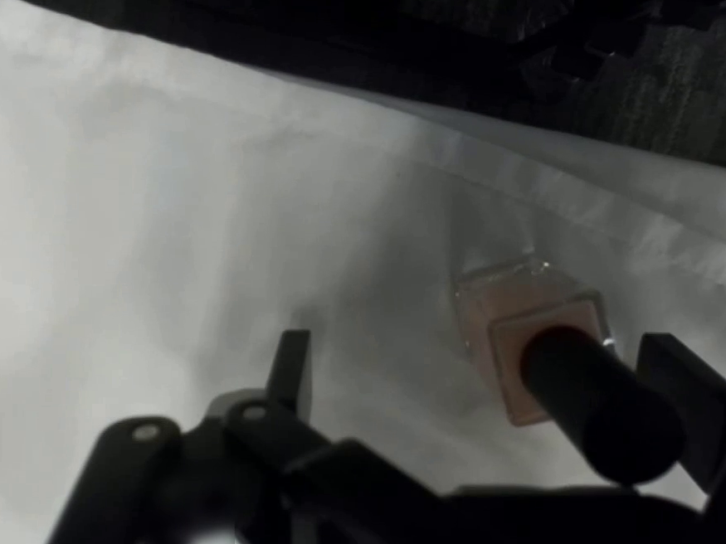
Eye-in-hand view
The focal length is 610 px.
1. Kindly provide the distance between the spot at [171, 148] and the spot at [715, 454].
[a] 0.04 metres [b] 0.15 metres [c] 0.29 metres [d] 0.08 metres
b
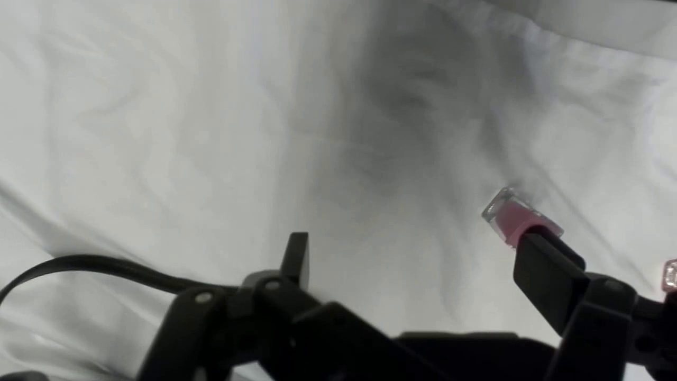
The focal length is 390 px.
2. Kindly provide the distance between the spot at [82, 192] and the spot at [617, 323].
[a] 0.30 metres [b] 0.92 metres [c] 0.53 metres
a
